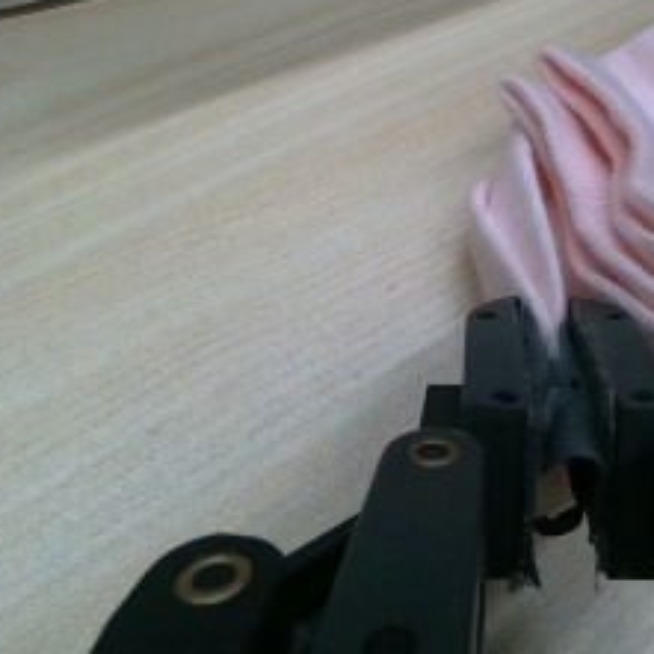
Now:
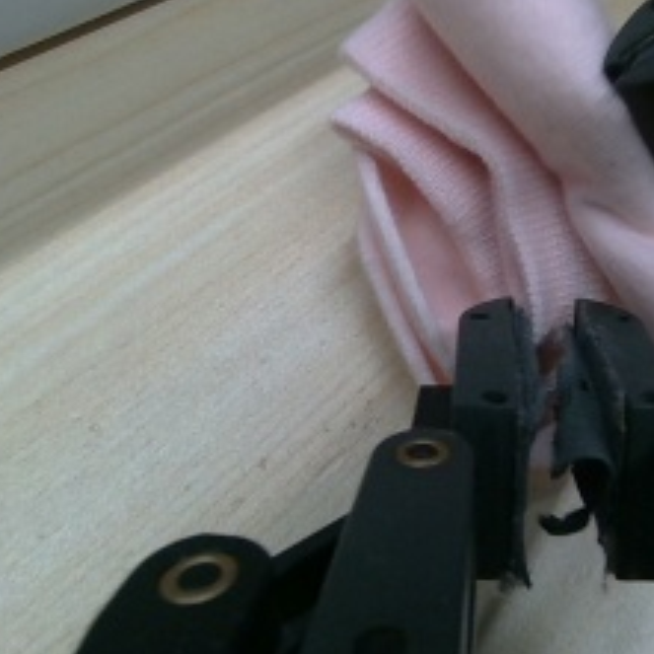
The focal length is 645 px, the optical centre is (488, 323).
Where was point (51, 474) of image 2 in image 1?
[387, 179]
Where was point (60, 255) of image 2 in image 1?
[386, 54]
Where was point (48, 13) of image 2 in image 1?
out of view
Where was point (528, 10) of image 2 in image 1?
out of view
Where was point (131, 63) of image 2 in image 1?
out of view
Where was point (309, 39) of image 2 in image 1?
out of view
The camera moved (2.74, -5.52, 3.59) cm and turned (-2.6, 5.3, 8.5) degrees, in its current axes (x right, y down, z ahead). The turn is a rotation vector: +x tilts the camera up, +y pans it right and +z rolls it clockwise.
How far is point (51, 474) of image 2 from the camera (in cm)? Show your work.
Same point in image 1: (387, 179)
Lens distortion: small
Corrected for the turn = (387, 179) rotated by (2.6, -5.3, -8.5) degrees = (300, 166)
Shift in y = 166 - 474 = -308 px
Pixels from centre = 166 - 323 = -157 px
Depth = (focal length · move down - pixels from centre · move ahead) / shift = (645 · (-5.52) - (-157) · 3.59) / (-308) = (-3560.4 - (-563.63)) / (-308) = -2996.77 / (-308) = 9.7 cm
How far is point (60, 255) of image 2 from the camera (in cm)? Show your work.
Same point in image 1: (386, 54)
Lens distortion: small
Corrected for the turn = (386, 54) rotated by (2.6, -5.3, -8.5) degrees = (278, 36)
Shift in y = 36 - 255 = -219 px
Pixels from centre = 36 - 323 = -287 px
Depth = (focal length · move down - pixels from centre · move ahead) / shift = (645 · (-5.52) - (-287) · 3.59) / (-219) = (-3560.4 - (-1030.33)) / (-219) = -2530.07 / (-219) = 11.6 cm
